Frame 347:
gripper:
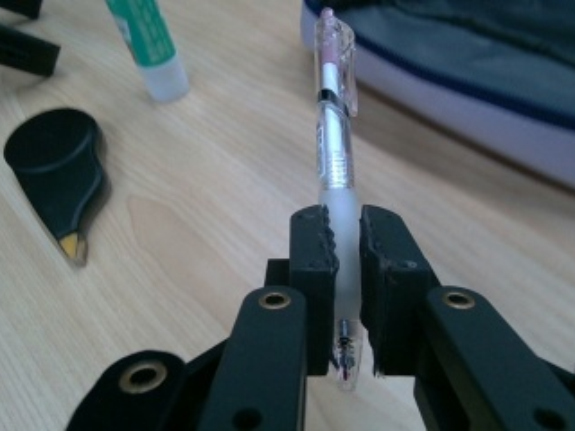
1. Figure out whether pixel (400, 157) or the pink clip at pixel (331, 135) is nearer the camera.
The pink clip at pixel (331, 135).
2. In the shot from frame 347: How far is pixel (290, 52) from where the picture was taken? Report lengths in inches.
It's roughly 10.4 inches from the lens.
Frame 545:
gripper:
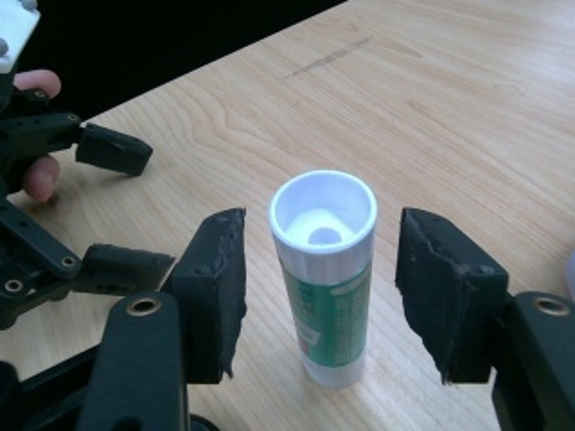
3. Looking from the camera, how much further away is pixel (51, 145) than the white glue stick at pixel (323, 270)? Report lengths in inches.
Just about 5.0 inches.
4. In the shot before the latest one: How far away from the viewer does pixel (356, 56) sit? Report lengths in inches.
That's 7.9 inches.
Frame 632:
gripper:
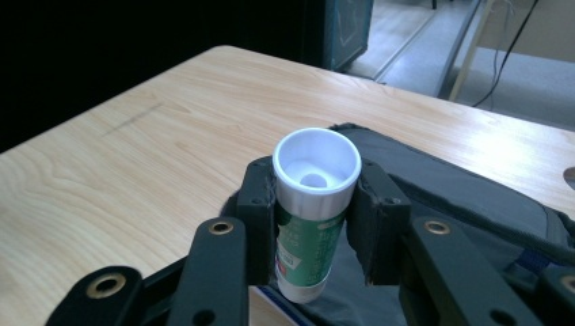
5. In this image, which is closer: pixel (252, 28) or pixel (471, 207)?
I'd say pixel (471, 207).
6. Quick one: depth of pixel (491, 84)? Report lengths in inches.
57.5 inches, roughly.
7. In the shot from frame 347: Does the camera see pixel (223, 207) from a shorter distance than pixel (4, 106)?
yes
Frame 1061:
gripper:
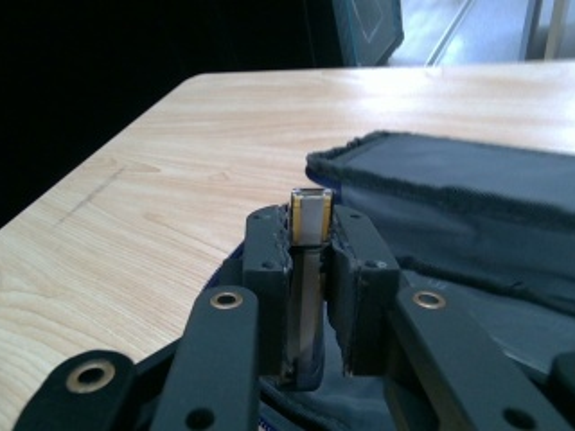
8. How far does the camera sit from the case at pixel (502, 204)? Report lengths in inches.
The case at pixel (502, 204) sits about 6.5 inches away.
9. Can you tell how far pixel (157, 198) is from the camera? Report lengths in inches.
About 13.1 inches from the camera.
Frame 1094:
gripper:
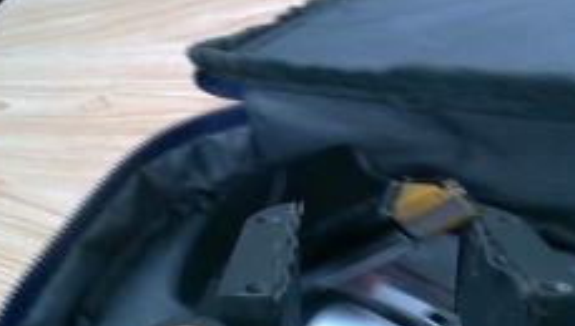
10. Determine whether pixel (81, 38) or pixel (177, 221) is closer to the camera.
Pixel (177, 221) is the nearer one.
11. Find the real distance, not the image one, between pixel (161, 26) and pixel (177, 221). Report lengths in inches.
Best guess: 6.7 inches.
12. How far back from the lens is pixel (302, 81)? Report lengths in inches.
I'd say 6.3 inches.
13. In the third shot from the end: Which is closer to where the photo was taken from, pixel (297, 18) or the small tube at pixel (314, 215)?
The small tube at pixel (314, 215) is the nearer one.
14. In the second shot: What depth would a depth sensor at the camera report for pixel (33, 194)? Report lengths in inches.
I'd say 8.4 inches.
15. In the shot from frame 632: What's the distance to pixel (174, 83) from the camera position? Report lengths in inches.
Maybe 17.4 inches.
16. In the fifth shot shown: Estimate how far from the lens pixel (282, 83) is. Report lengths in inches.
6.5 inches.
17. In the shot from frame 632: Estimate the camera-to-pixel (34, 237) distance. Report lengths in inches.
About 9.9 inches.
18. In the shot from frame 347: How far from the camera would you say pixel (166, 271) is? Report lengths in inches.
It's roughly 7.1 inches from the lens.
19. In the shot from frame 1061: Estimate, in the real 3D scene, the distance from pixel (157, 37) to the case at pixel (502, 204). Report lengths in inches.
Straight line: 46.5 inches.
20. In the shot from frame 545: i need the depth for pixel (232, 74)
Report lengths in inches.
Roughly 12.7 inches from the viewpoint.
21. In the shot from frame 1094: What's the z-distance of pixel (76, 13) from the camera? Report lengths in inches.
Somewhere near 15.2 inches.
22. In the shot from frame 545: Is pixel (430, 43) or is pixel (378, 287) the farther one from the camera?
Pixel (430, 43), I'd say.
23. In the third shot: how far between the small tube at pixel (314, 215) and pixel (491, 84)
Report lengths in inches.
Approximately 69.3 inches.
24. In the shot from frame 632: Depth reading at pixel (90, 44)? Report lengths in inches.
The camera is 32.9 inches from pixel (90, 44).
